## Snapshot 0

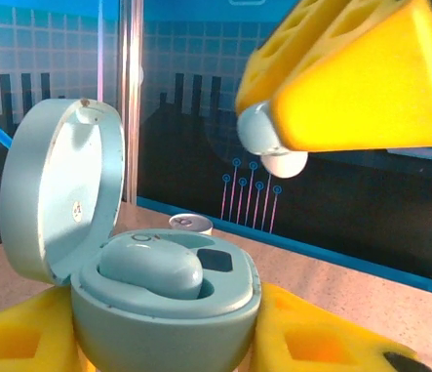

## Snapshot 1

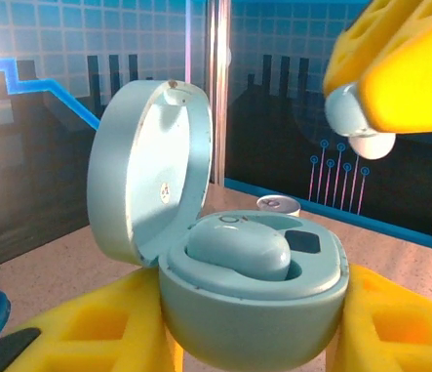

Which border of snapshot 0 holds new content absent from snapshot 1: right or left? right
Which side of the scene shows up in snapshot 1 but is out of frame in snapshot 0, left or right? left
